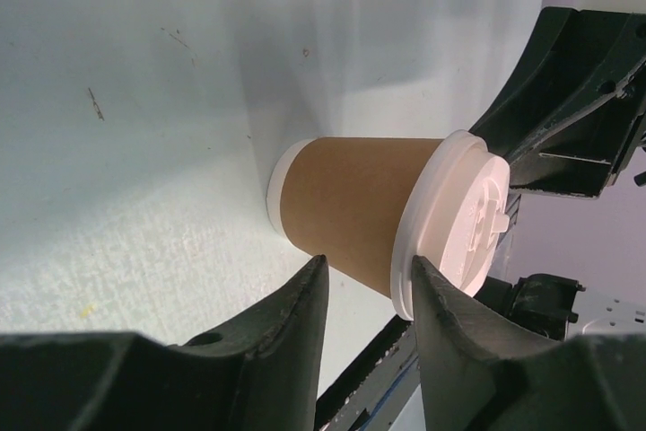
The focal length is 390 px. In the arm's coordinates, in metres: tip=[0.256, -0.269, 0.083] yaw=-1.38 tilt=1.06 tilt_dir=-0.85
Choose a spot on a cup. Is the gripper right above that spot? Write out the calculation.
Cup: at (379, 201)
Going straight down, the gripper lands at: (235, 217)
Gap right in the image ≈ 0.018 m
Gap up in the image ≈ 0.018 m
Image right, in the arm's axes = (cos(yaw), sin(yaw)) = (cos(-1.38), sin(-1.38)) = (0.190, -0.982)
Image up, in the arm's axes = (-sin(yaw), cos(yaw)) = (0.982, 0.190)
Move = gap right × image right + gap up × image up = 0.018 × (0.190, -0.982) + 0.018 × (0.982, 0.190) = (0.021, -0.014) m
Target = tip + move = (0.256, -0.269) + (0.021, -0.014) = (0.277, -0.283) m
Length of the move = √(0.021² + (-0.014)²) = 0.025 m
Lined up (within 0.02 m)? 0.025 ≥ 0.02, so no
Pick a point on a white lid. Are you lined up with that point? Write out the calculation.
White lid: at (453, 222)
Going straight down, the gripper lands at: (235, 217)
Gap right in the image ≈ 0.021 m
Gap up in the image ≈ 0.015 m
Image right, in the arm's axes = (cos(yaw), sin(yaw)) = (cos(-1.38), sin(-1.38)) = (0.190, -0.982)
Image up, in the arm's axes = (-sin(yaw), cos(yaw)) = (0.982, 0.190)
Move = gap right × image right + gap up × image up = 0.021 × (0.190, -0.982) + 0.015 × (0.982, 0.190) = (0.019, -0.018) m
Target = tip + move = (0.256, -0.269) + (0.019, -0.018) = (0.275, -0.287) m
Length of the move = √(0.019² + (-0.018)²) = 0.026 m
Lined up (within 0.02 m)? 0.026 ≥ 0.02, so no
